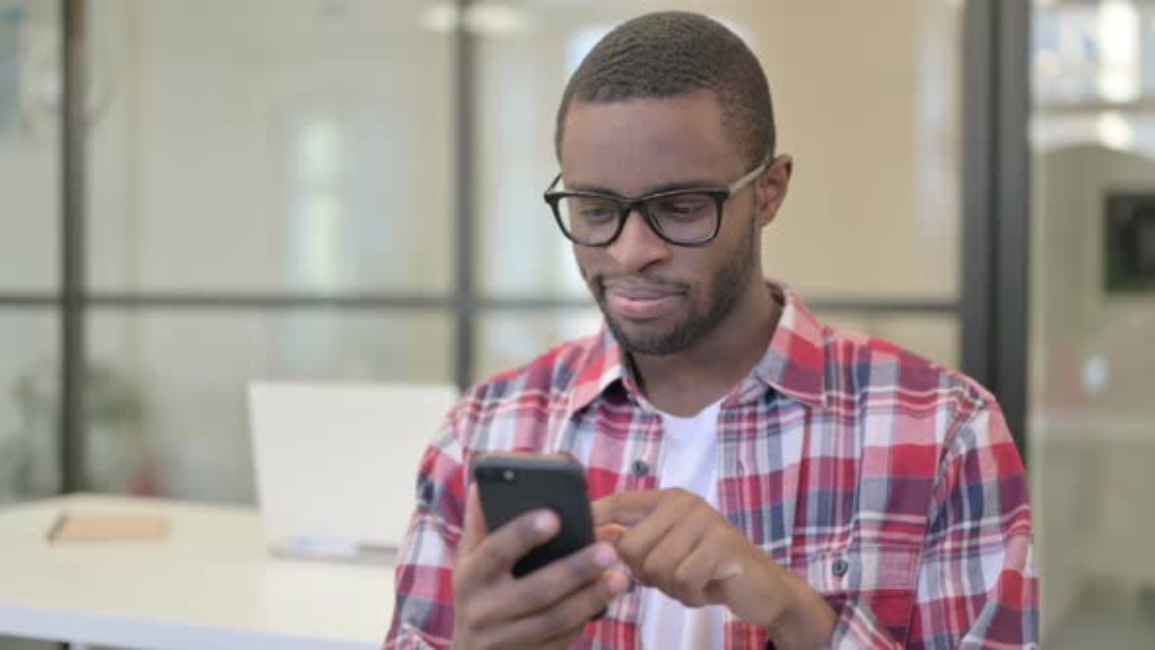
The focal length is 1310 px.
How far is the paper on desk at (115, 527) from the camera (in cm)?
250.6
